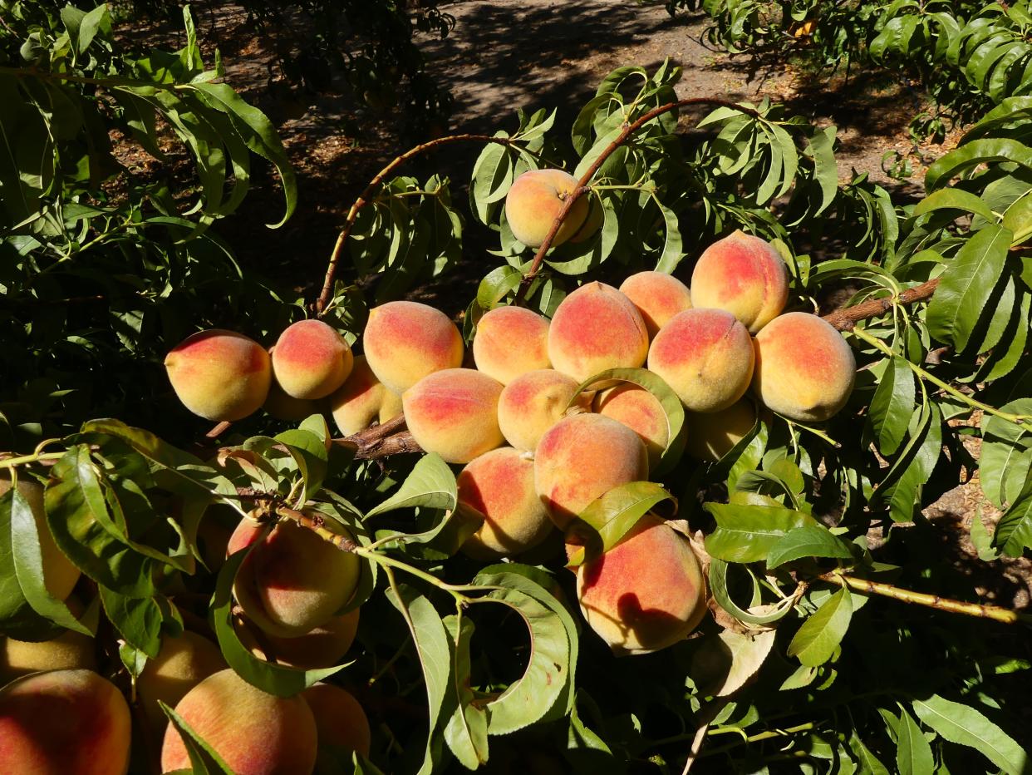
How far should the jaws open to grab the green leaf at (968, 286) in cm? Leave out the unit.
3.3
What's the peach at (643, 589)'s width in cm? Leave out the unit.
7.1
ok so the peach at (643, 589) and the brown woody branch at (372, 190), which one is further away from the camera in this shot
brown woody branch
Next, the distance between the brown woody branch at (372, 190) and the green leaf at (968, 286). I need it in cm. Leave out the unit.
44.1
